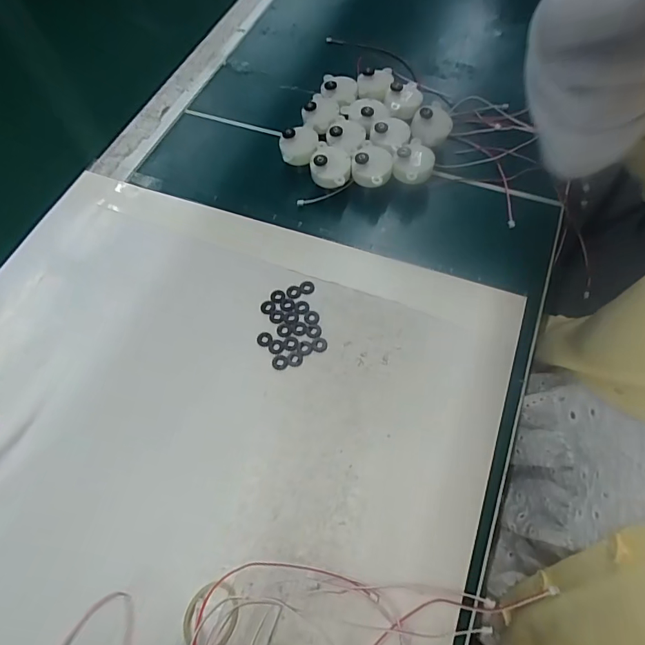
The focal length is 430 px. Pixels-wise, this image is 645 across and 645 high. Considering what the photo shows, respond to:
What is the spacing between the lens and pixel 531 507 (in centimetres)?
28.6

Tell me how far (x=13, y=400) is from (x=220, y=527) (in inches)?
6.49

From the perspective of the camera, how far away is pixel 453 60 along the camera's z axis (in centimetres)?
42.0

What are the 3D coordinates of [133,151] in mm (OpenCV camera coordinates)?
(-170, -154, 388)

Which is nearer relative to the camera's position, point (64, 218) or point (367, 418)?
point (367, 418)

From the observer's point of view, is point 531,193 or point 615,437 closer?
point 615,437

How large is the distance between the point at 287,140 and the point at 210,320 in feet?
0.524

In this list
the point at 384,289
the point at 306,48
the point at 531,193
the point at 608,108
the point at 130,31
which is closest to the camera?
the point at 608,108

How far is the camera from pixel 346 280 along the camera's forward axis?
0.317m

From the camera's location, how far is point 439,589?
228 mm

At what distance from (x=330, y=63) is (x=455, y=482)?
1.317 ft

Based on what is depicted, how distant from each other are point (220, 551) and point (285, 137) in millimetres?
300

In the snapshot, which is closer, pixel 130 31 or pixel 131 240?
pixel 131 240

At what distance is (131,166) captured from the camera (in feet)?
1.245

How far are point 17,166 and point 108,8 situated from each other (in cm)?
33.7

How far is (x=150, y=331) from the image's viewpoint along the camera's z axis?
0.311 metres

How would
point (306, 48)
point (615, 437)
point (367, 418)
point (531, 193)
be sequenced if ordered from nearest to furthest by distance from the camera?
point (615, 437), point (367, 418), point (531, 193), point (306, 48)

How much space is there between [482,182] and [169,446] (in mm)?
309

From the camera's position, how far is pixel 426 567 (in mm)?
231

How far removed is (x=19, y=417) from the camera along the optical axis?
0.280m

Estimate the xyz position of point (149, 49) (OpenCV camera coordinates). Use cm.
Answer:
(-35.7, -56.2, 88.9)

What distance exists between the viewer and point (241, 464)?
26.2 cm

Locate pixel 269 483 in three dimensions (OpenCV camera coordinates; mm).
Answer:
(-31, 96, 256)
